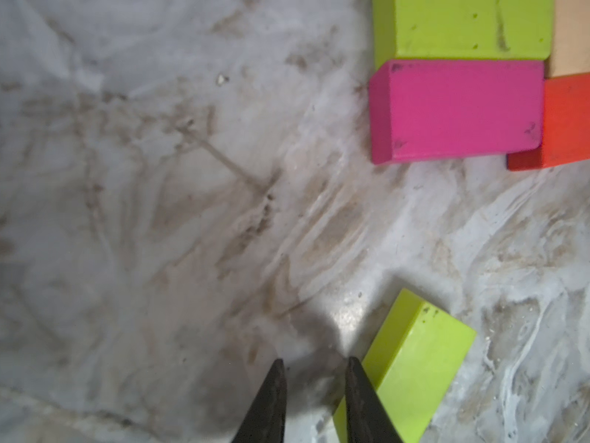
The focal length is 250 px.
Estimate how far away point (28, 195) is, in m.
0.072
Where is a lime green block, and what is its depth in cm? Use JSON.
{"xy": [492, 30], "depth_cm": 8.1}
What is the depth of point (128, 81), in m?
0.074
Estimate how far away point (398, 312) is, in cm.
9.7
